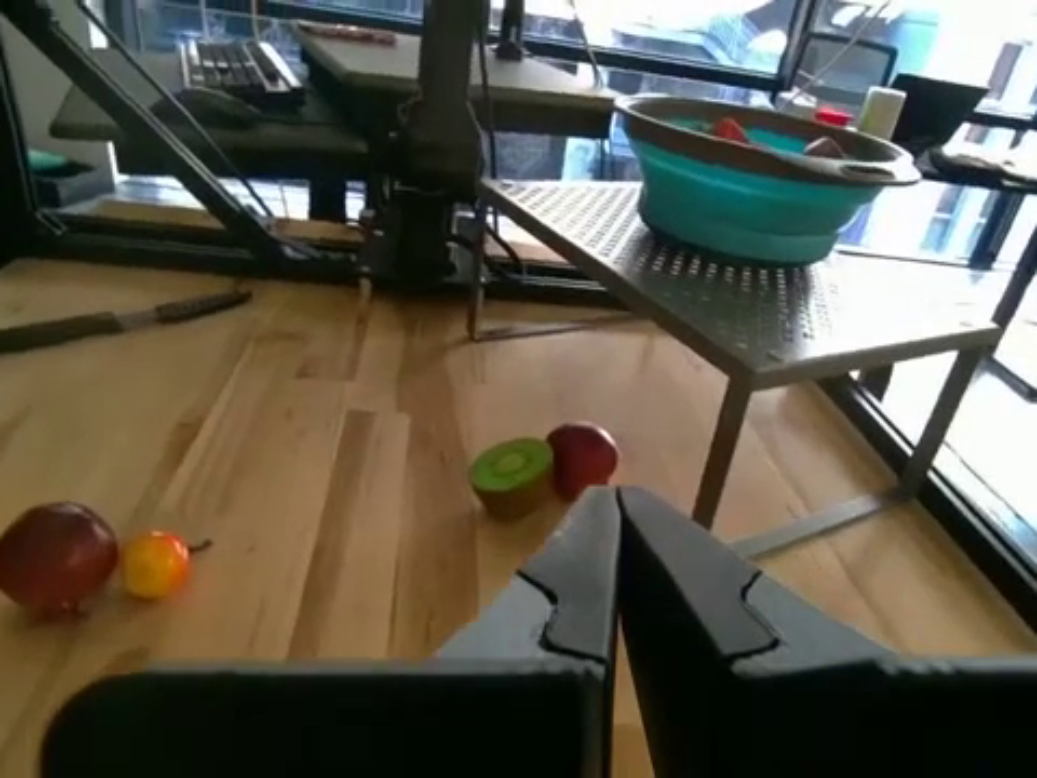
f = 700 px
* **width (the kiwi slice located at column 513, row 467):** 4.7 centimeters
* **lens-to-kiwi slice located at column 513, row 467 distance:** 41.1 centimeters
